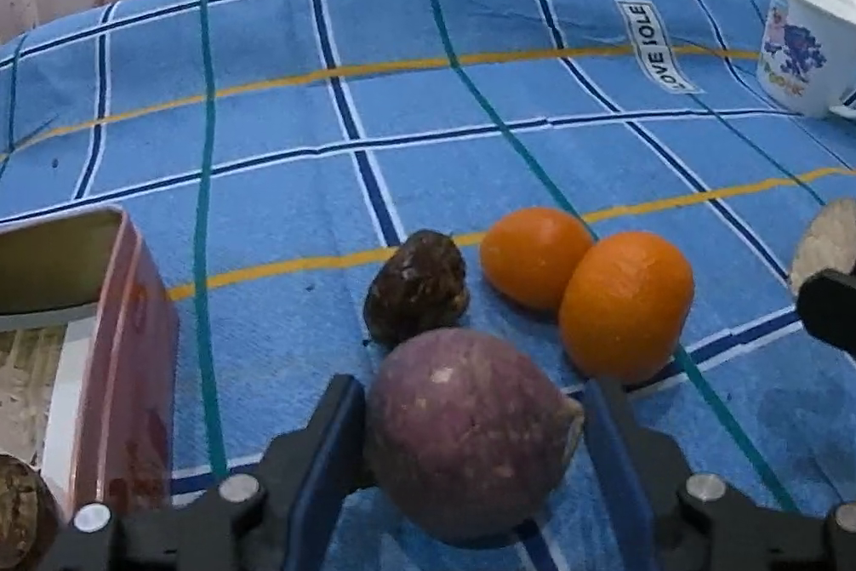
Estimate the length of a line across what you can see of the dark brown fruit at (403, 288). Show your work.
Real size ~ 3.1 cm
Opposite edges: (364, 302), (464, 268)
Size in the image = sqrt((464 - 364)**2 + (302 - 268)**2) = 106 px
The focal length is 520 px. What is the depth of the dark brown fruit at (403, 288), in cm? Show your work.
Distance from the camera = focal length * real size / size in the image = 520 * 3.1 / 106 = 15.2 cm
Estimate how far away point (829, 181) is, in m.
0.263
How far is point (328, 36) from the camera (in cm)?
30.0
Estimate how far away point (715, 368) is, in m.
0.166
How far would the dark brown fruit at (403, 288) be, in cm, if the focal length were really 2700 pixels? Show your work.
Distance from the camera = focal length * real size / size in the image = 2700 * 3.1 / 106 = 79.0 cm
